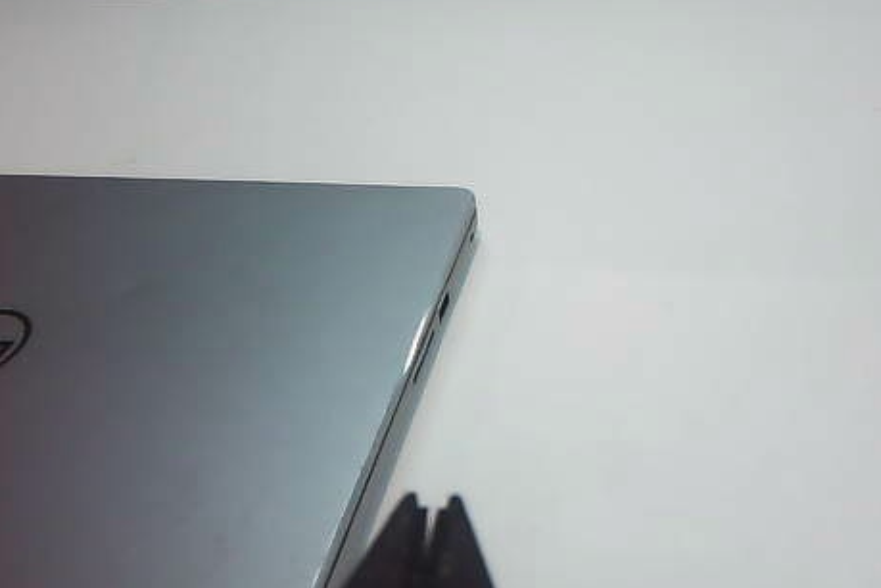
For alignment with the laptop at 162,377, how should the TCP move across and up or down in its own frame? 11.1 centimetres left / 12.2 centimetres down
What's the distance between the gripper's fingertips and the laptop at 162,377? About 22.4 centimetres
